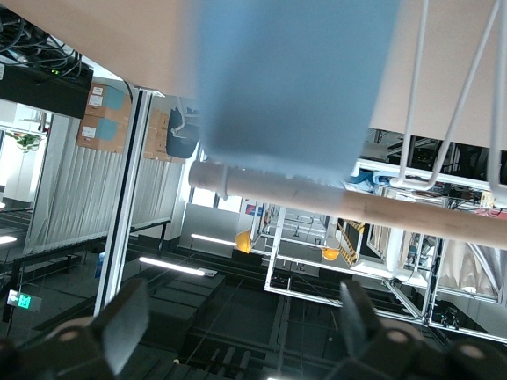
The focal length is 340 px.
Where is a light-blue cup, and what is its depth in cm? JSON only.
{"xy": [288, 63], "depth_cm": 12.7}
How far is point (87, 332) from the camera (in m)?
0.108
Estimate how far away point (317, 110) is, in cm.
12.8
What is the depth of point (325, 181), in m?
0.134
